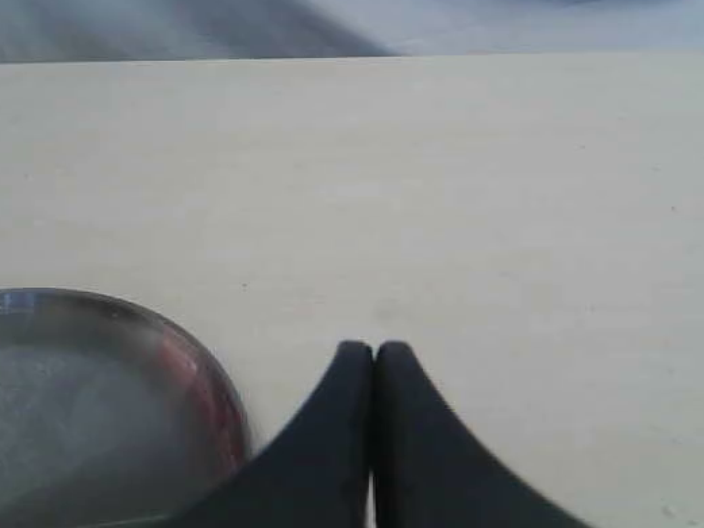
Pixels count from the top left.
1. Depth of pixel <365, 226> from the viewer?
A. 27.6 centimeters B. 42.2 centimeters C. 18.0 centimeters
B.
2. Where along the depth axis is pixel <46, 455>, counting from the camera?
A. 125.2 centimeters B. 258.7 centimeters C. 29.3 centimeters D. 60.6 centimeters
C.
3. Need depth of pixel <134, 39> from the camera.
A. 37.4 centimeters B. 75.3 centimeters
B.
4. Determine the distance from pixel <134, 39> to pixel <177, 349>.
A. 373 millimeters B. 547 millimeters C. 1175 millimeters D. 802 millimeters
B.
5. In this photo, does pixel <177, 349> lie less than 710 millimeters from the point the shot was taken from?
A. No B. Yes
B.
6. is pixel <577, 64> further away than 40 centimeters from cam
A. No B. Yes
B.
